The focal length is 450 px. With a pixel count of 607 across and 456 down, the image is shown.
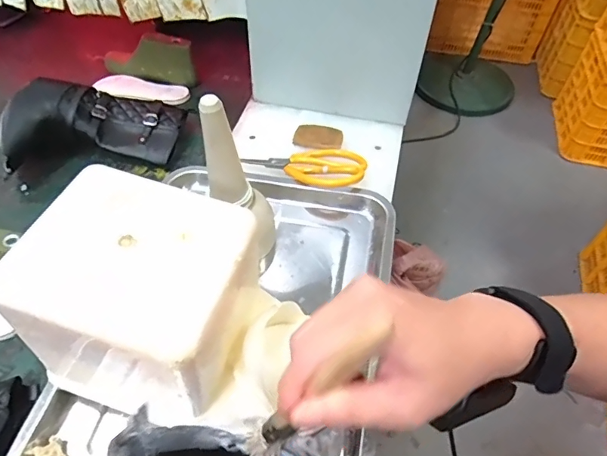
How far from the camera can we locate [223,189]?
17.85 inches

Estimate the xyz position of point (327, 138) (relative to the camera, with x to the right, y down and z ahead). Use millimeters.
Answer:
(34, -127, 640)

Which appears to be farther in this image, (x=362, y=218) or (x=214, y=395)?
(x=362, y=218)

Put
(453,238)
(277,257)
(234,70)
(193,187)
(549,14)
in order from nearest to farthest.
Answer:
1. (277,257)
2. (193,187)
3. (234,70)
4. (453,238)
5. (549,14)

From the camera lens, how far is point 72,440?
1.321 ft

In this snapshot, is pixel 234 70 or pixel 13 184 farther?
pixel 234 70

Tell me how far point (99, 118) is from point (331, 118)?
0.338 metres

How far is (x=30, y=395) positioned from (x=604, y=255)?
5.071 feet

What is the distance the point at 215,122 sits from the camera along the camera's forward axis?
399 mm

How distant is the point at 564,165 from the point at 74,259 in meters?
2.096

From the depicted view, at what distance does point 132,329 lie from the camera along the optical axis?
0.280 metres

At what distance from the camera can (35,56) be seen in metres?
0.875

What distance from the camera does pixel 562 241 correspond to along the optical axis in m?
1.590

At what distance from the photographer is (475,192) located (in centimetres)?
165.6

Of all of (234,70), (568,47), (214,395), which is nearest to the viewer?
(214,395)

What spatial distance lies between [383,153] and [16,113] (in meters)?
0.506

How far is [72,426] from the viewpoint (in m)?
0.413

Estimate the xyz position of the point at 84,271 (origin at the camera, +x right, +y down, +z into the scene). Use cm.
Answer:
(-14.5, 2.9, 29.8)

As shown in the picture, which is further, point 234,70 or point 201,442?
point 234,70

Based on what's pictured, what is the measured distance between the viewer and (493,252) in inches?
63.75

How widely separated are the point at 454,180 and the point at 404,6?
1.183 m

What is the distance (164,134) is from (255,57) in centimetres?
17.6

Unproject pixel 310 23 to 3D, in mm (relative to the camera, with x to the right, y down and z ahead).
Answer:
(10, -285, 626)
